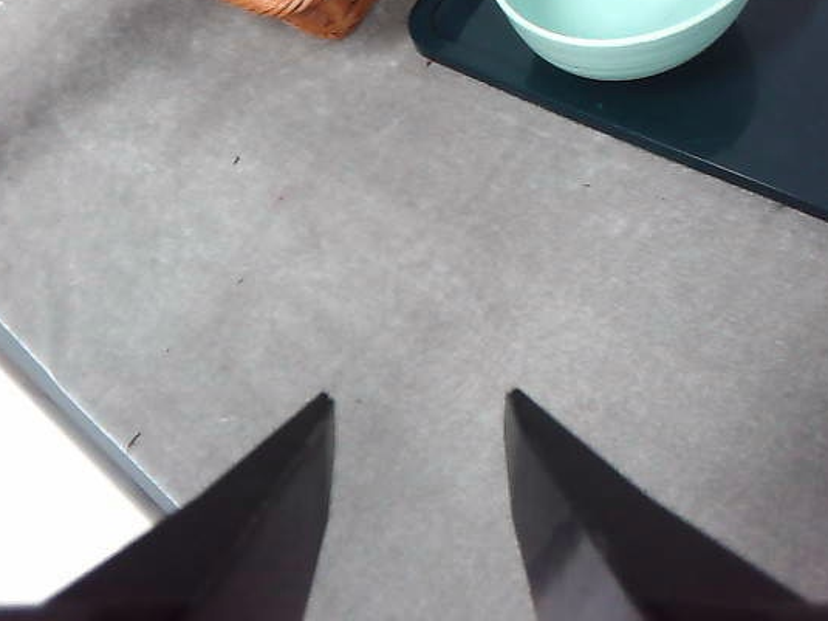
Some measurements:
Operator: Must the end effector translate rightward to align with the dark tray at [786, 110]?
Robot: yes
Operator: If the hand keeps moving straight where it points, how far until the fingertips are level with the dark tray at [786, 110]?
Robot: 0.200 metres
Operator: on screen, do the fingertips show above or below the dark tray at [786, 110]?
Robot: below
